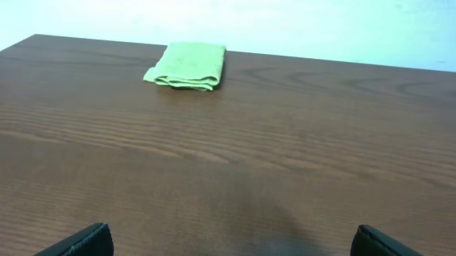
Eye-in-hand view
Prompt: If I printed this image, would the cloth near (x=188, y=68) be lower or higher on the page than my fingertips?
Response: higher

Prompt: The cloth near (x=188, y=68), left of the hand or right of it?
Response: left

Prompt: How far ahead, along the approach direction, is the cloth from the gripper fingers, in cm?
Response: 39.8

